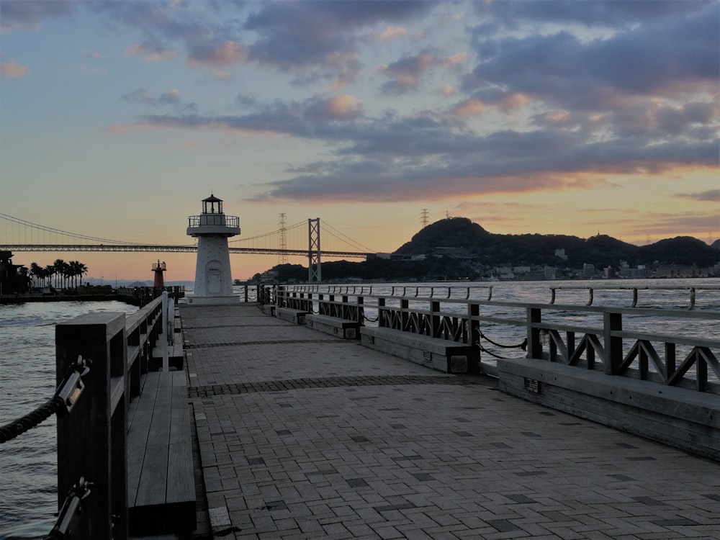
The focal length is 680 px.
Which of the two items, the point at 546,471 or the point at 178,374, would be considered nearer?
the point at 546,471

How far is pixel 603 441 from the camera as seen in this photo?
6148mm

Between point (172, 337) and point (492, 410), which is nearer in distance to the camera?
point (492, 410)

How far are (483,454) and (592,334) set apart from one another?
2.86 metres

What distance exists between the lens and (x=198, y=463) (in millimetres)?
5574

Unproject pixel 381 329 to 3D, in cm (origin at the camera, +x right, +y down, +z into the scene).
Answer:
(47, 128, 1478)

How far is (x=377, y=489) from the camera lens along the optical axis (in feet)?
15.3

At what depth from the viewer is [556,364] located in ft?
27.6

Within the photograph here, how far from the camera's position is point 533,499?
443 cm

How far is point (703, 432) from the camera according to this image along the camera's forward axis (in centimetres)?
555

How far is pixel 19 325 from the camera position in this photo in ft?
136

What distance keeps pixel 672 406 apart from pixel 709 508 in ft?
5.59

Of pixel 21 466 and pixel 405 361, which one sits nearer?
pixel 21 466

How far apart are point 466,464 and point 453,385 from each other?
167 inches

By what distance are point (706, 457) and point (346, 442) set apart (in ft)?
9.71

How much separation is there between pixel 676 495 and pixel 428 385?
5042 millimetres

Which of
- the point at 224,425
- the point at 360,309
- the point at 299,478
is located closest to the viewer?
the point at 299,478

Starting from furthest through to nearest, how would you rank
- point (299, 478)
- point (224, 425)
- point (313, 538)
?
point (224, 425), point (299, 478), point (313, 538)

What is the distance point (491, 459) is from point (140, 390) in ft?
11.3

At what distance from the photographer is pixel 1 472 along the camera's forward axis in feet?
26.2

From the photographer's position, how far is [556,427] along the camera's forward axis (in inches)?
265

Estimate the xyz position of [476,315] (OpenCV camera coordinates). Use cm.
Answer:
(190, 73, 1117)

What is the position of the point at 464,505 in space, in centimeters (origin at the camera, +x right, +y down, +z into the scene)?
(66, 148, 431)
